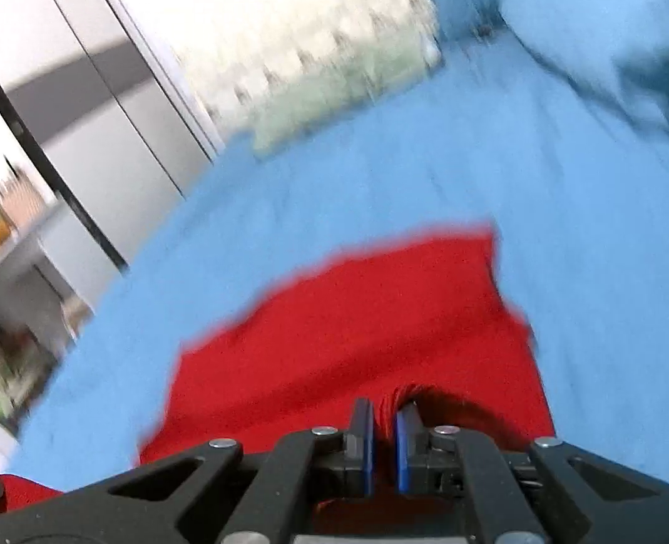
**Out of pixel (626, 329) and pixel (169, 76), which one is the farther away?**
pixel (169, 76)

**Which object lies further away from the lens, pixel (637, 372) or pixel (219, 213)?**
pixel (219, 213)

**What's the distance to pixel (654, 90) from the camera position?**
43.4 cm

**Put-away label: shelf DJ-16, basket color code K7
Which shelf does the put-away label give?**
The label gives shelf DJ-16.

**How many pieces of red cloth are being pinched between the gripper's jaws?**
One piece of red cloth is being pinched.

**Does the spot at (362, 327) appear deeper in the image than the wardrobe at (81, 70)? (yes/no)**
no

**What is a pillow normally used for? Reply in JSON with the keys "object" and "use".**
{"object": "pillow", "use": "supporting the head while resting or sleeping"}

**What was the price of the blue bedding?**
Can't tell from the photo.

